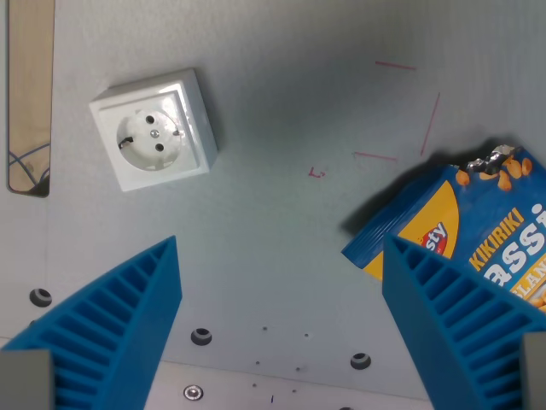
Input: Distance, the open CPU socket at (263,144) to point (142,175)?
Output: This image doesn't seem to have an open CPU socket in it.
